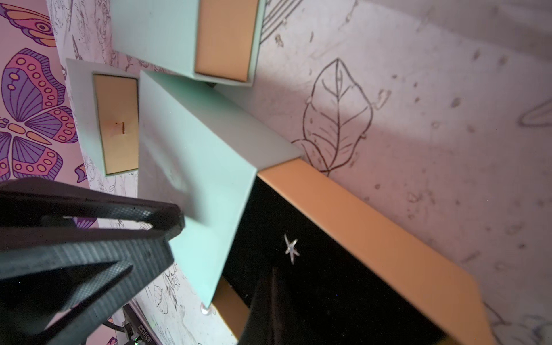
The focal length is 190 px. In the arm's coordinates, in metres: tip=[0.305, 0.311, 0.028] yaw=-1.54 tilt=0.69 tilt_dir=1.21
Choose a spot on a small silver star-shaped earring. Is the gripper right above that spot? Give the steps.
Small silver star-shaped earring: at (290, 250)
Going straight down, the gripper lands at: (293, 257)
Gap right in the picture ≈ 0.010 m
Gap up in the picture ≈ 0.020 m
Picture right, in the arm's axes = (cos(yaw), sin(yaw)) = (cos(-1.54), sin(-1.54)) = (0.031, -1.000)
Picture up, in the arm's axes = (-sin(yaw), cos(yaw)) = (1.000, 0.031)
Move = gap right × picture right + gap up × picture up = 0.010 × (0.031, -1.000) + 0.020 × (1.000, 0.031) = (0.020, -0.009) m
Target = tip + move = (0.305, 0.311) + (0.020, -0.009) = (0.325, 0.302) m
Length of the move = √(0.020² + (-0.009)²) = 0.022 m
Lined up (within 0.02 m)? 0.022 ≥ 0.02, so no
